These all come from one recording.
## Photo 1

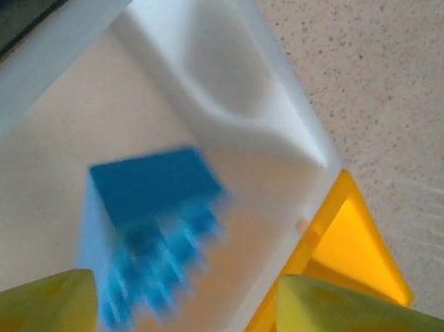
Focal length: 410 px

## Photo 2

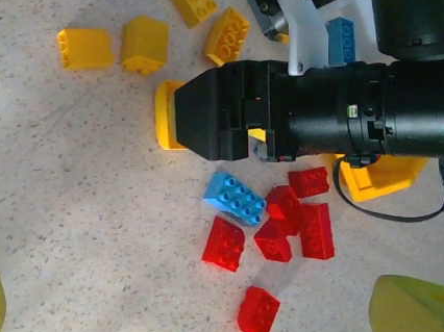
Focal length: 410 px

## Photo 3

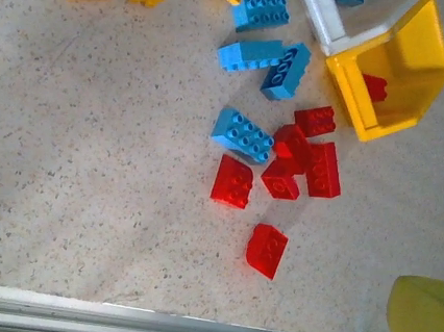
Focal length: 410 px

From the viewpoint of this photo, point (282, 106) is 473mm away.
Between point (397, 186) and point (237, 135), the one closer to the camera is point (237, 135).
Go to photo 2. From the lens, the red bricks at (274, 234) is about 440mm away.
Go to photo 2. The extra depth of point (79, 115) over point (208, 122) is 68mm.
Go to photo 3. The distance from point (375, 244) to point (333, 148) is 197mm.
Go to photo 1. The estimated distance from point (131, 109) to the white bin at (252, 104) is 60mm.
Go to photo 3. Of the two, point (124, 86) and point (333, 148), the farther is point (333, 148).
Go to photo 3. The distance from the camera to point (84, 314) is 321mm.
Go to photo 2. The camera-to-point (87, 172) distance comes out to 334mm.
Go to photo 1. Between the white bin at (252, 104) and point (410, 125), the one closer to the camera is the white bin at (252, 104).
